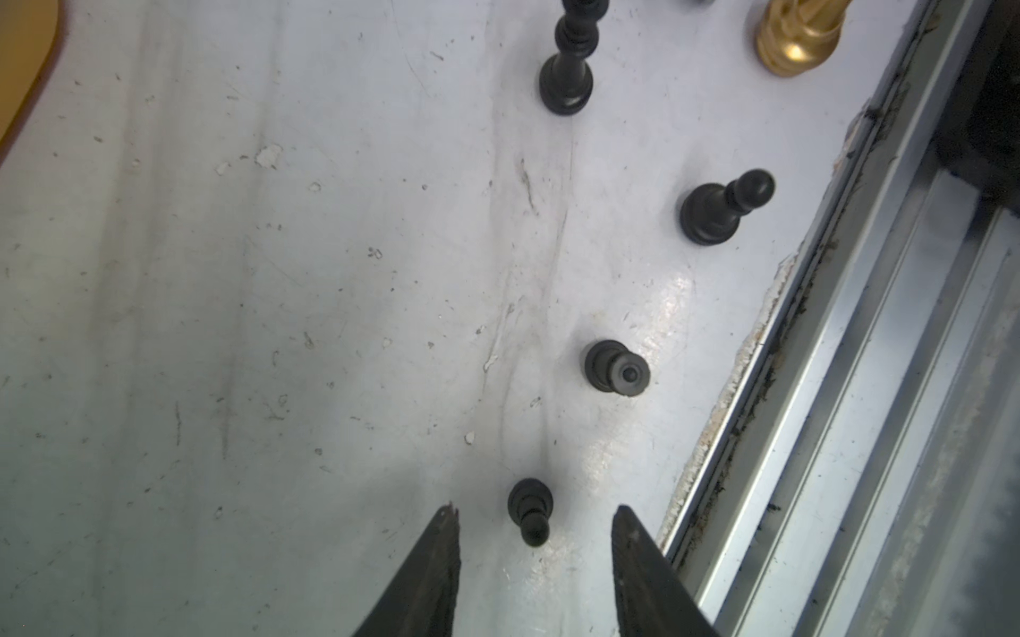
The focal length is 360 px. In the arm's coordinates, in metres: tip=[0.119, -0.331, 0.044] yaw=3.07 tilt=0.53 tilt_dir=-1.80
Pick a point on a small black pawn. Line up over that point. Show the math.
Small black pawn: at (713, 208)
Going straight down, the gripper lands at: (516, 481)
Error right in the picture: about 0.066 m
Error up in the picture: about 0.086 m
Picture right, in the arm's axes = (cos(yaw), sin(yaw)) = (cos(3.07), sin(3.07)) = (-0.997, 0.072)
Picture up, in the arm's axes = (-sin(yaw), cos(yaw)) = (-0.072, -0.997)
Move = error right * picture right + error up * picture up = 0.066 * (-0.997, 0.072) + 0.086 * (-0.072, -0.997) = (-0.072, -0.081) m
New position = tip + move = (0.119, -0.331) + (-0.072, -0.081) = (0.047, -0.412) m
Distance to move = sqrt((-0.072)^2 + (-0.081)^2) = 0.108 m
Lined up before moving (within 0.02 m)? 0.108 >= 0.02, so no
